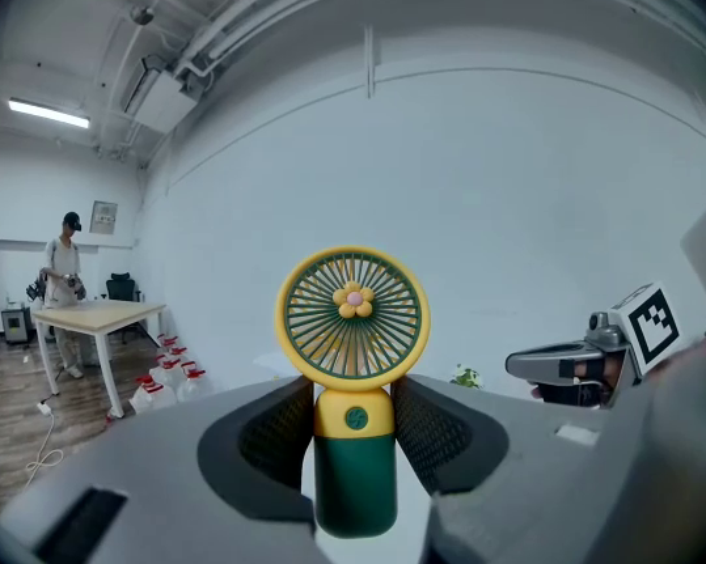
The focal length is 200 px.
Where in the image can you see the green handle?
[355,476]

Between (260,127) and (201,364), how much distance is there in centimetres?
196.2

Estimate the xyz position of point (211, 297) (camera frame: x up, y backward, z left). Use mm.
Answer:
(-124, -1293, 1048)

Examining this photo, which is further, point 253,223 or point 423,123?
point 253,223

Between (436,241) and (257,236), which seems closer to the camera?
(436,241)

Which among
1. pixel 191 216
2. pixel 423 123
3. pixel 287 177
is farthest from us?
pixel 191 216

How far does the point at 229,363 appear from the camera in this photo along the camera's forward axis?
1.231m

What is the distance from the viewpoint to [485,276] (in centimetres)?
62.1

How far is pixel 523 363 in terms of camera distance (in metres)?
0.171

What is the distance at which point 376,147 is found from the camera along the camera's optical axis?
763 millimetres

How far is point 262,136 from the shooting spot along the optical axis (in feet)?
3.494

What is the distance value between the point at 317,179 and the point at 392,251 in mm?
519

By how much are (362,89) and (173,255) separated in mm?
2232

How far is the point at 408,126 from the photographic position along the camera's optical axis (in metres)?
0.701

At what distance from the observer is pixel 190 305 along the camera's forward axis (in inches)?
57.59

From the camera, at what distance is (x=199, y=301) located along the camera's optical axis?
138.1 cm

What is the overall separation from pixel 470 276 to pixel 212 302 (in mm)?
1595

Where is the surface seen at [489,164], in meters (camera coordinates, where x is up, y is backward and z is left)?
(0.440, -0.587, -0.512)
